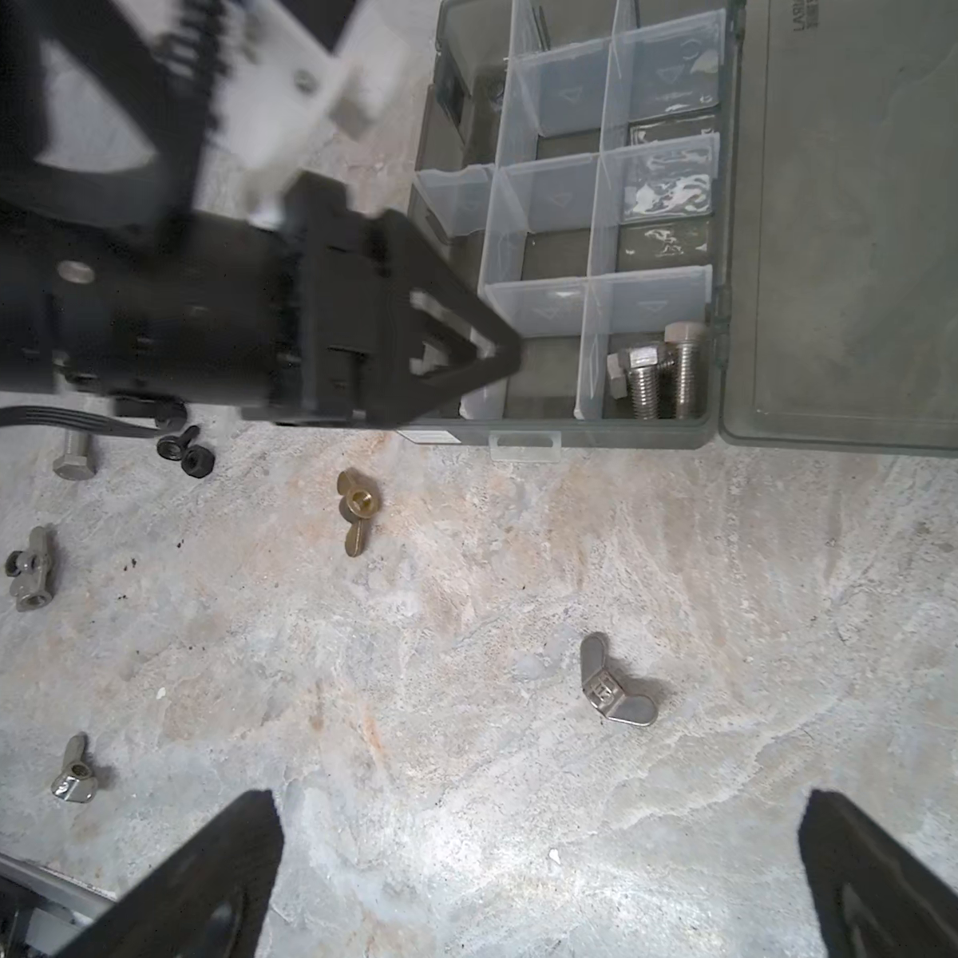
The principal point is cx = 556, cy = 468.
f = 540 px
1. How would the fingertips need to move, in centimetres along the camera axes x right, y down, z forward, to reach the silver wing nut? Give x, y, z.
(4.2, 3.9, 19.0)
